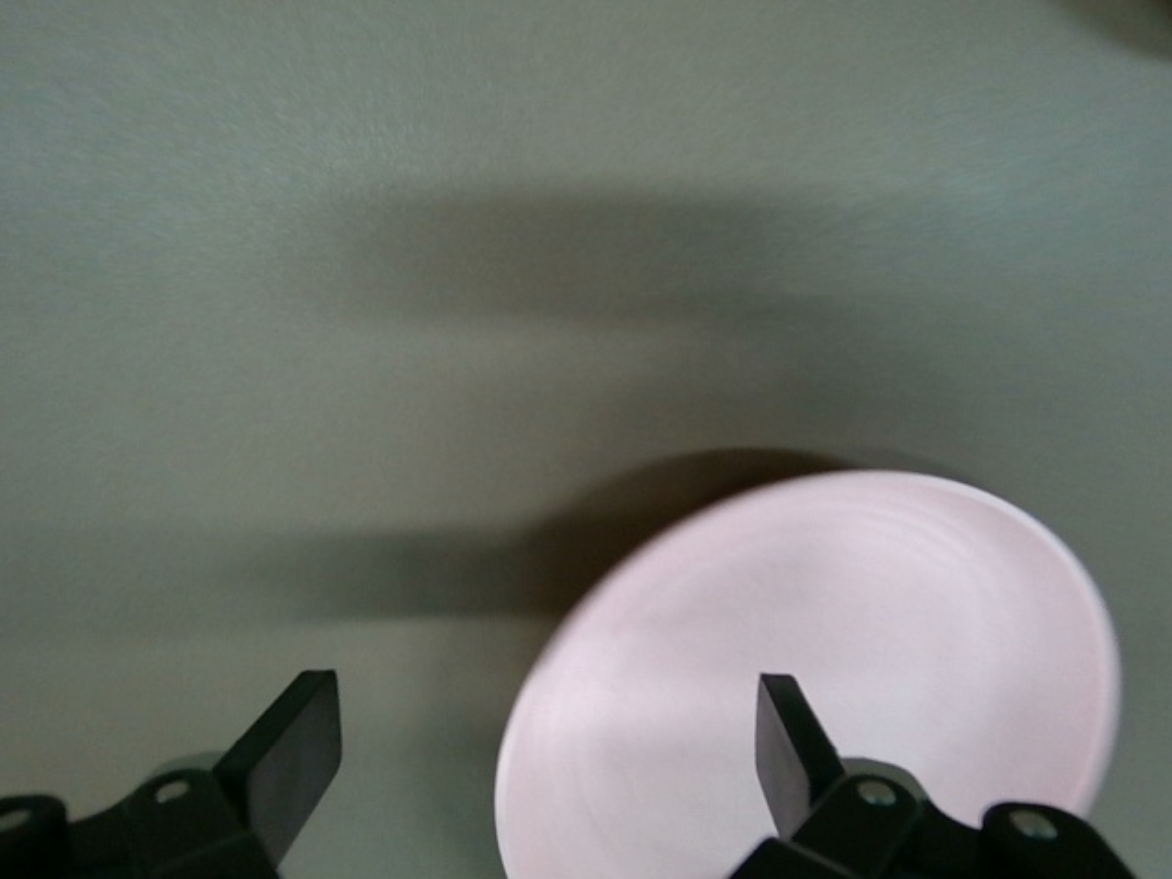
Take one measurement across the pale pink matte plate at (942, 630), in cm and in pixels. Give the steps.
Physical span: about 18.6 cm
Opposite edges: (509, 724), (1107, 615)
Apparent span = sqrt((1107 - 509)^2 + (724 - 615)^2) = 608 px
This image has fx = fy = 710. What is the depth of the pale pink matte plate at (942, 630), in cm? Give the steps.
Depth = focal length * physical span / apparent span = 710 * 18.6 / 608 = 21.7 cm
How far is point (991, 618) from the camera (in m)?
0.233
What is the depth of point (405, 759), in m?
0.230
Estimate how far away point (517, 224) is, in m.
0.183
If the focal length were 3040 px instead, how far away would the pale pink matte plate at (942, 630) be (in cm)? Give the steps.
Depth = focal length * physical span / apparent span = 3040 * 18.6 / 608 = 93.0 cm
